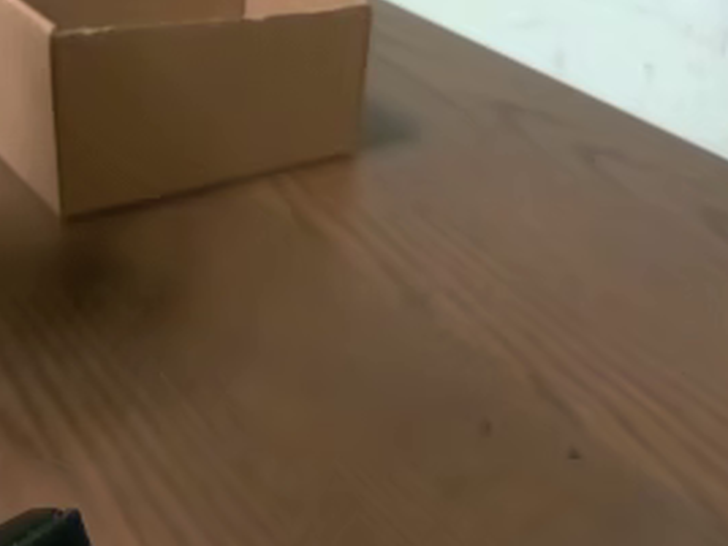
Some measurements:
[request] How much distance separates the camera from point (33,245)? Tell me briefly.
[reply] It's roughly 0.45 m from the lens.
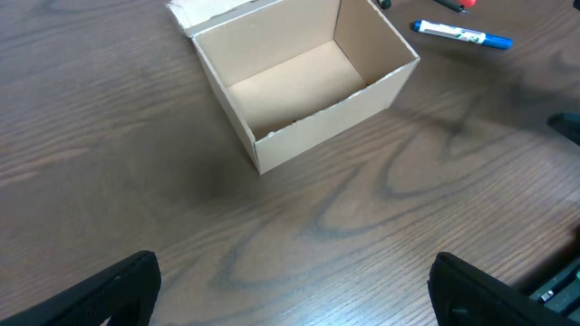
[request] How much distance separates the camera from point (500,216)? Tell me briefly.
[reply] It's roughly 0.34 m from the lens.
